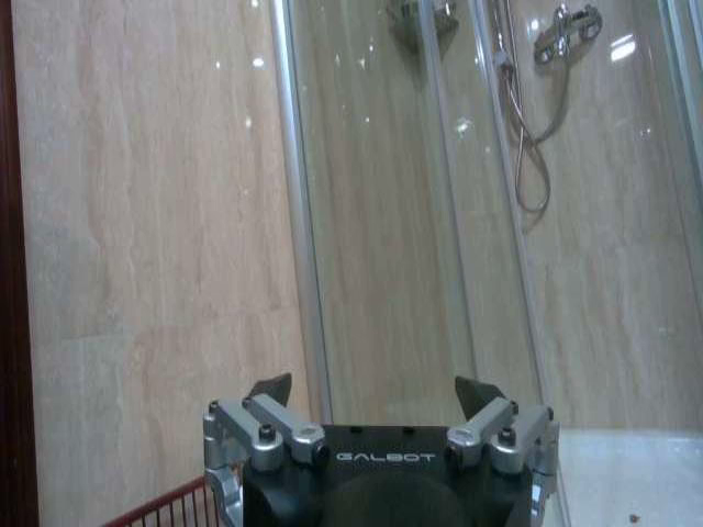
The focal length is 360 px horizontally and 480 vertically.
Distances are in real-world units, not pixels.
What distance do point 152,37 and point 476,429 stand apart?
29.42 inches

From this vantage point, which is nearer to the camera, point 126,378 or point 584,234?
point 126,378

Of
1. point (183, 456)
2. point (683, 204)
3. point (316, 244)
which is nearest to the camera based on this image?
point (183, 456)

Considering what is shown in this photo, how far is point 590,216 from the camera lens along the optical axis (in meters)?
1.21

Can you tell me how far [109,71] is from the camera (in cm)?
57.6

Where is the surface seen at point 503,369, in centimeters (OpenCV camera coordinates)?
(25.2, 12.9, 61.0)

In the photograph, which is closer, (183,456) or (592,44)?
(183,456)

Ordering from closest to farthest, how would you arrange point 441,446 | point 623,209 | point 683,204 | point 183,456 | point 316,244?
point 441,446 → point 183,456 → point 316,244 → point 683,204 → point 623,209

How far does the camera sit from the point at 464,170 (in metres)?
0.65

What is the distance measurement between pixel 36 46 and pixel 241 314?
0.43m

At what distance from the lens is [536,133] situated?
4.317 feet

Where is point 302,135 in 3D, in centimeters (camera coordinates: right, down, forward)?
(-12.9, -23.9, 85.0)

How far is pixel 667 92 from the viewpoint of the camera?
1089 millimetres

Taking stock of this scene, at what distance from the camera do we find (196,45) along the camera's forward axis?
2.323ft

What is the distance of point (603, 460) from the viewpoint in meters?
1.09

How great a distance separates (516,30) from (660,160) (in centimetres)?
60.6

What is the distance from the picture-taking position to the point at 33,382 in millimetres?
452

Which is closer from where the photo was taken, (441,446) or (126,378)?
(441,446)

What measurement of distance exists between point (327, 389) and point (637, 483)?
0.87m

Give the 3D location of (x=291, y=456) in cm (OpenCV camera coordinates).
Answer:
(-2.4, 5.2, 13.1)

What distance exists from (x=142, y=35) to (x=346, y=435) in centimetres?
71.3

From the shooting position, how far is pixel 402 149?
2.340 ft

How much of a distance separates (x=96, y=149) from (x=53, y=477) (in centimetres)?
35.0
